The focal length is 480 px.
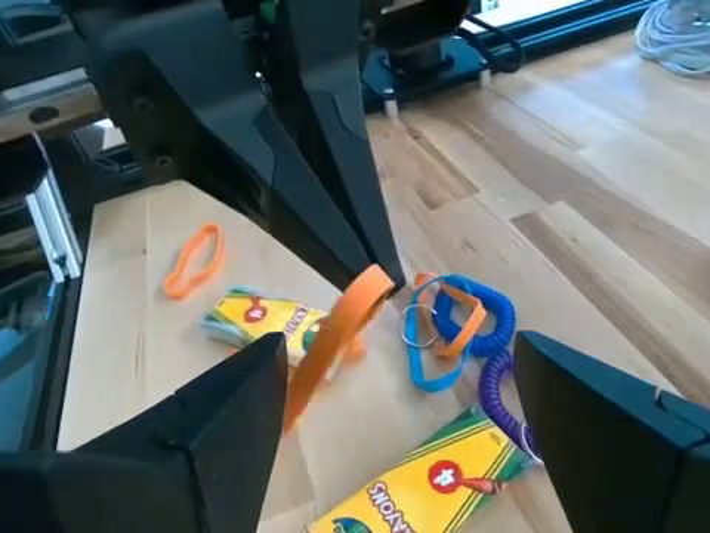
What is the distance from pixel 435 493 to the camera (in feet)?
0.673

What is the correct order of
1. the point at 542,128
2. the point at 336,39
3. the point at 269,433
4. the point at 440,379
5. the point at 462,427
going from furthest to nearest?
the point at 542,128
the point at 440,379
the point at 462,427
the point at 336,39
the point at 269,433

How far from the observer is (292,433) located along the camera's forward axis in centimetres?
25.3

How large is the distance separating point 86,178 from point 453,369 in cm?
38.5

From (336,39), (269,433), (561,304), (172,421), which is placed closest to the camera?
(172,421)

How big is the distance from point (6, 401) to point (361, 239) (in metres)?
1.629

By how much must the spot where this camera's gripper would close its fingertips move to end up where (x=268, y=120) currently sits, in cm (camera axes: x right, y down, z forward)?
(-3.3, -5.3, 0.4)

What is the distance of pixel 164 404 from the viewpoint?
70 millimetres

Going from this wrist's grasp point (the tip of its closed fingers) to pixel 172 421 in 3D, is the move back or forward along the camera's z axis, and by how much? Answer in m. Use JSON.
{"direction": "back", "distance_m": 0.044}

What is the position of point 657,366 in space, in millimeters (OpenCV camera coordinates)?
(155, 51, 240)

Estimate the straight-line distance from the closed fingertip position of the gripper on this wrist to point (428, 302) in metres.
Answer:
0.192

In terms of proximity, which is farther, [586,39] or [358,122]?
[586,39]

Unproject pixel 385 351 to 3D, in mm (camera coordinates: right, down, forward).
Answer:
(18, 50, 279)

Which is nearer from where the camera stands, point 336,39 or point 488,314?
point 336,39

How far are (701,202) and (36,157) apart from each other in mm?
376

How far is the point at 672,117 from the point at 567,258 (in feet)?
0.660

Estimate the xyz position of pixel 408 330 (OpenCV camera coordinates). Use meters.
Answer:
(0.032, 0.038, 0.283)

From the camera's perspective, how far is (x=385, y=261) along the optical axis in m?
0.115

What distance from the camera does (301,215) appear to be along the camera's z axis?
11.2 cm

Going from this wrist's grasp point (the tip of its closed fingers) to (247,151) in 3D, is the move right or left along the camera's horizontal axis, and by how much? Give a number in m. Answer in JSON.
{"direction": "left", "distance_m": 0.038}

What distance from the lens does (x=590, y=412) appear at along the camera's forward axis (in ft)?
0.248

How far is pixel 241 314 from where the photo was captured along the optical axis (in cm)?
30.2

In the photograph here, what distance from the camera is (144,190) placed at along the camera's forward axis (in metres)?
0.471

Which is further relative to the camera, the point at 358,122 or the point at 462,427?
the point at 462,427

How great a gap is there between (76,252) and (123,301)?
8.2cm

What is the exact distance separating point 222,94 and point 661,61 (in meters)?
0.513

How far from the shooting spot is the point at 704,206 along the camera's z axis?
1.032ft
